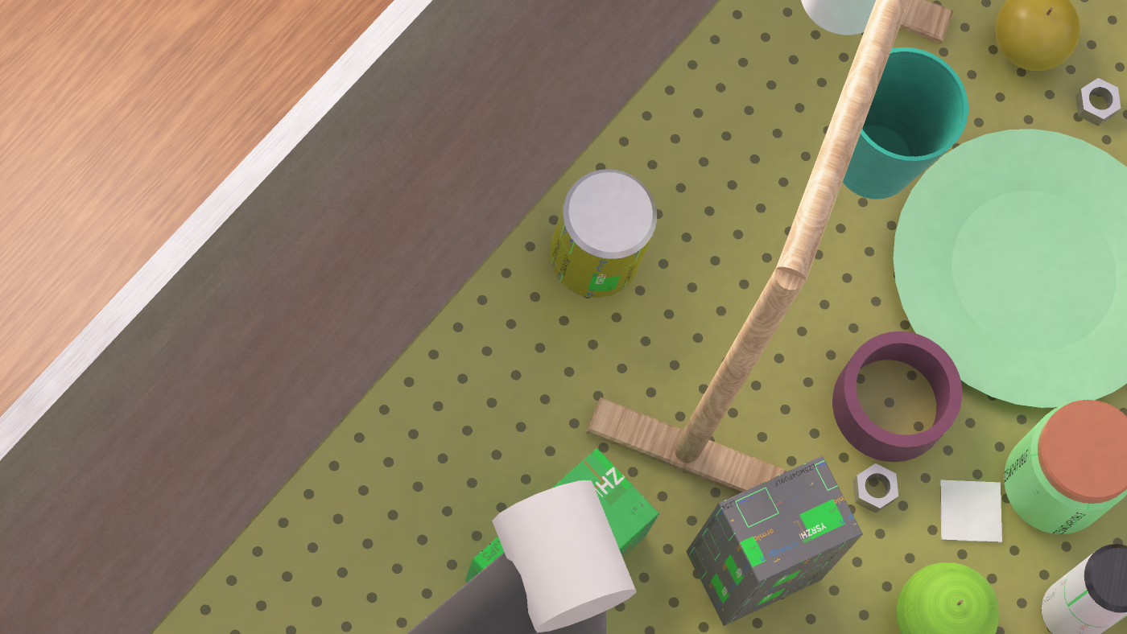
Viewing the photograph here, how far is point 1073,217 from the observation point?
247.7 centimetres

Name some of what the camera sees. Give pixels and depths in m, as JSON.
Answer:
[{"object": "nut", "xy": [1103, 92], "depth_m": 2.508}, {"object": "cup", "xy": [907, 123], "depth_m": 2.122}]

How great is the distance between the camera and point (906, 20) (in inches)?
98.59

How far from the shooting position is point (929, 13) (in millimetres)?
2508

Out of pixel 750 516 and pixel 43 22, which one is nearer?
pixel 750 516

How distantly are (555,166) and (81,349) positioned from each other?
115.2 cm

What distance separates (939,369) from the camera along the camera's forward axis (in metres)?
2.39

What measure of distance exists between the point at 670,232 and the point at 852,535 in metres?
0.35

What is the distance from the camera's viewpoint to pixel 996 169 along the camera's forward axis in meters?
2.48

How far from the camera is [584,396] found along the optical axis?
2390 mm

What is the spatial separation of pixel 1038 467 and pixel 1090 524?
3.92 inches

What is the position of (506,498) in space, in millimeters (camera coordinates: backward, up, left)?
(-2359, -144, 45)

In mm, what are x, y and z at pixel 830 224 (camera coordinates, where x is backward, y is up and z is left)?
(-2456, 76, -220)

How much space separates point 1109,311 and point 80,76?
1.39 metres

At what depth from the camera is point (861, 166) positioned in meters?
2.07

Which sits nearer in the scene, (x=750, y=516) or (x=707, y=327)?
(x=750, y=516)

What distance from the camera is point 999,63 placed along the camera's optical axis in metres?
2.52

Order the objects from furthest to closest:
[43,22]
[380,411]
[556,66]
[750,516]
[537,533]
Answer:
1. [43,22]
2. [556,66]
3. [380,411]
4. [750,516]
5. [537,533]
